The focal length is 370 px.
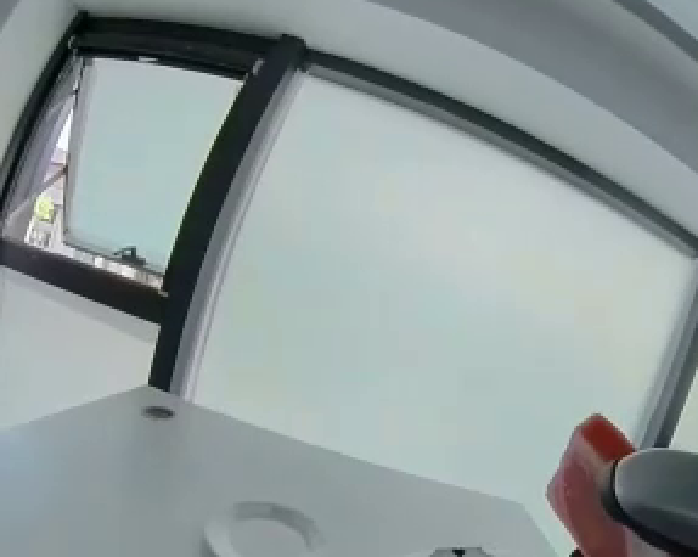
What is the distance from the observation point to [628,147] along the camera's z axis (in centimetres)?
84.2

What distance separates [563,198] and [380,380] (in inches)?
33.47

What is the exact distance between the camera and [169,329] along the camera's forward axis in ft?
3.509

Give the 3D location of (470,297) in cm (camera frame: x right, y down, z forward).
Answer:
(36.8, 5.2, 109.0)

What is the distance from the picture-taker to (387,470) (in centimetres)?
68.8

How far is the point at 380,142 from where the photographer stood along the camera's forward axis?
1168 mm

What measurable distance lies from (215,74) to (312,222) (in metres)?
0.596

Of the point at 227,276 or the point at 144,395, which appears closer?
the point at 144,395

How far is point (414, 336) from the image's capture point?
109.3 cm

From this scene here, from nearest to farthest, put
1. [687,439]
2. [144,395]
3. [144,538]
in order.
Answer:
1. [144,538]
2. [144,395]
3. [687,439]

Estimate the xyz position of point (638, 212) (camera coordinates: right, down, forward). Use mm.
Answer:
(949, -278, 1014)

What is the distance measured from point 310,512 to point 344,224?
0.837 meters

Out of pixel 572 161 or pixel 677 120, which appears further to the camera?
pixel 572 161

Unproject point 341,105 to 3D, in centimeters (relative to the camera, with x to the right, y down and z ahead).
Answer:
(-4.0, -54.9, 119.2)

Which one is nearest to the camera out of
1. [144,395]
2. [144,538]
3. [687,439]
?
[144,538]

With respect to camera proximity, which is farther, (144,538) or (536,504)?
(536,504)

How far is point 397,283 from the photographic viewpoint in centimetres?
111.6

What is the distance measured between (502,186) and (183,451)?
110.0cm

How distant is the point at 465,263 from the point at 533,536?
0.798 m

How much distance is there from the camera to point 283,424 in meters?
1.104

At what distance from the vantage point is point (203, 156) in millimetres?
1252

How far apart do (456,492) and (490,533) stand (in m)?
0.150

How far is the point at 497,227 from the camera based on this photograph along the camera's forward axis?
1.106 m
